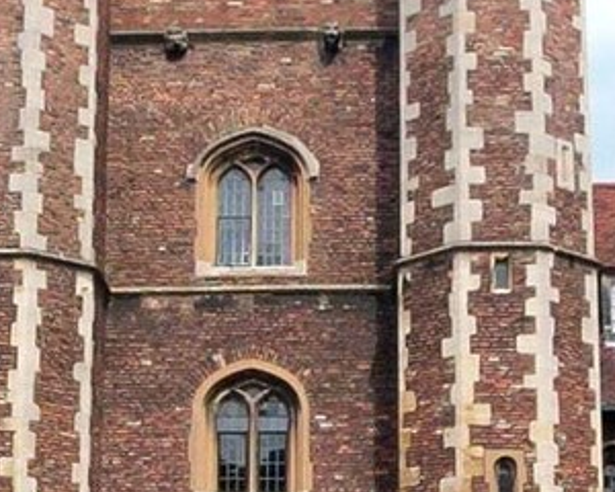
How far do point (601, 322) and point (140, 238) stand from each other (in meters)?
6.72

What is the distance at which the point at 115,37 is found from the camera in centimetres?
3171

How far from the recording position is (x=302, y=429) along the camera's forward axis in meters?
29.9

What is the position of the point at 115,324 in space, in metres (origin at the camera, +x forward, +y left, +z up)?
(30.51, 2.63, -1.08)

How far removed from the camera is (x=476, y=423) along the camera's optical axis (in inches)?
1113

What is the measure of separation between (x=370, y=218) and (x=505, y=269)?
8.52 feet

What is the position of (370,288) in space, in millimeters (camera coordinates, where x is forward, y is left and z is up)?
(30273, -851, -572)

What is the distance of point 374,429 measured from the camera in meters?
29.8

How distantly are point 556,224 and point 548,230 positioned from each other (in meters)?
0.25

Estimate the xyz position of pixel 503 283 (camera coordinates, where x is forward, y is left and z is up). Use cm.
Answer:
(2885, -254, -49)

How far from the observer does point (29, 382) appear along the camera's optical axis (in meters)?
28.5

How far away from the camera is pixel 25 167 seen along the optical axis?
29369 millimetres

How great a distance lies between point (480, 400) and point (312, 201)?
165 inches

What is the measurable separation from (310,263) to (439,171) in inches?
91.8

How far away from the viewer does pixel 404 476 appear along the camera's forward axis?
28.8 metres

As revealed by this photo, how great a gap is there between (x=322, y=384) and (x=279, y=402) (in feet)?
2.21

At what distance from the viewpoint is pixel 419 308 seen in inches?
1153

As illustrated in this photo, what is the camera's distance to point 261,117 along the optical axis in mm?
31346
